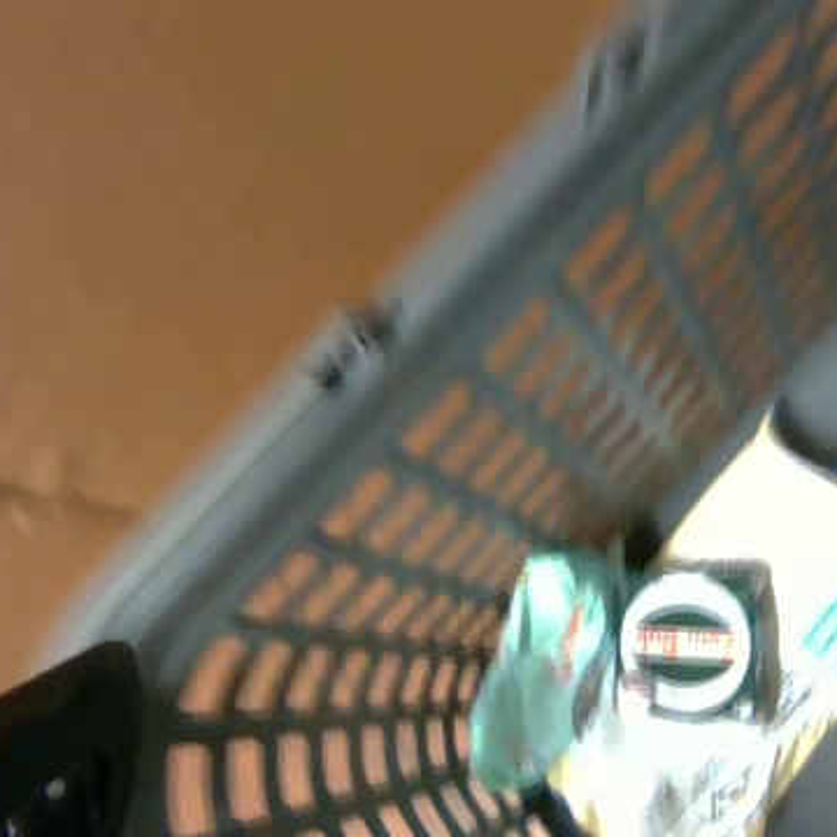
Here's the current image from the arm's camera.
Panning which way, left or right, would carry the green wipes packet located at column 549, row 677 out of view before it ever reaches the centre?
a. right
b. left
b
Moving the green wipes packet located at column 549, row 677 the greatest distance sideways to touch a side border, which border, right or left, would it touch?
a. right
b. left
b
